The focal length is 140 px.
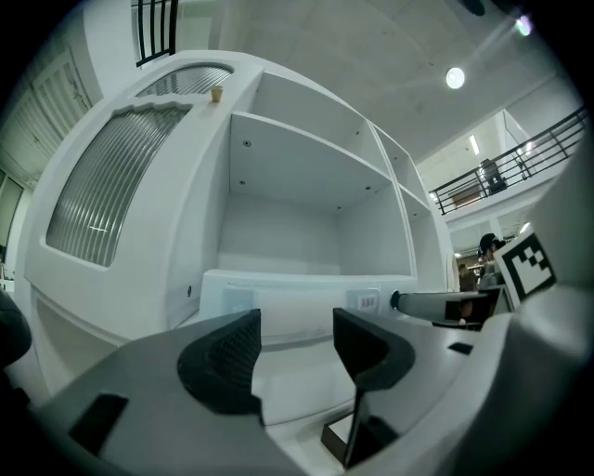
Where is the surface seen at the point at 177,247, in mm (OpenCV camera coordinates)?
(-112, 7, 110)

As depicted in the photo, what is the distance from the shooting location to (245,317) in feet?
0.263

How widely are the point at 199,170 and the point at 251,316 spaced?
15.7 centimetres

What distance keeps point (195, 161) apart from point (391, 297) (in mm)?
269

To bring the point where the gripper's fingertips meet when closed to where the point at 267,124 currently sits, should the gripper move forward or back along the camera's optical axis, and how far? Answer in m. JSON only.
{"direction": "forward", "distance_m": 0.087}

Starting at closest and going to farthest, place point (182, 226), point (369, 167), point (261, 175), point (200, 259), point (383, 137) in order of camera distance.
point (182, 226), point (200, 259), point (369, 167), point (261, 175), point (383, 137)

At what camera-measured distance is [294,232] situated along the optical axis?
437 millimetres

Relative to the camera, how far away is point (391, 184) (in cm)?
31.4

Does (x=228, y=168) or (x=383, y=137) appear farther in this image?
(x=383, y=137)

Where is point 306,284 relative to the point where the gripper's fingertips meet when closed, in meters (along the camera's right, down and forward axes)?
(0.001, -0.017, 0.004)

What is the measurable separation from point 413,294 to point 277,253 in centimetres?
33.3

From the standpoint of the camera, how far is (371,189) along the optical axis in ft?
1.157

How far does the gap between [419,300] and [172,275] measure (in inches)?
9.80

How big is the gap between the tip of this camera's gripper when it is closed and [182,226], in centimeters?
13.7

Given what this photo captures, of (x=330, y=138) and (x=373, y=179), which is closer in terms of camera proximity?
(x=373, y=179)

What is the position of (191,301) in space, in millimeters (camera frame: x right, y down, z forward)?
(-136, 81, 150)

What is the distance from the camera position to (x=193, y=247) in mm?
154

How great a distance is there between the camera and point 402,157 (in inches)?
20.58

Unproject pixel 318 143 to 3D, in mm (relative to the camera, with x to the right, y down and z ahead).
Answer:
(44, -184, 235)

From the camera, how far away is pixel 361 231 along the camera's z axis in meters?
0.404

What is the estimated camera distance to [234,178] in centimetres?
33.2

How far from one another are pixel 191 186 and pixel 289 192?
0.304m

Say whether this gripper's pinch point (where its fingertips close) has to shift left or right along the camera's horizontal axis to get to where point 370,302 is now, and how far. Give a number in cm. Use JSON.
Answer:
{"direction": "right", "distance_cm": 6.9}

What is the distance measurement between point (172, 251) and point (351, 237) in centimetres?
45.2

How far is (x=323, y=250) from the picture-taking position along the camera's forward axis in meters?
0.463

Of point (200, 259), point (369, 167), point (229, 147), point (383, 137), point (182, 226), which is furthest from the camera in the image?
point (383, 137)

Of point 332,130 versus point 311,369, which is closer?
point 311,369
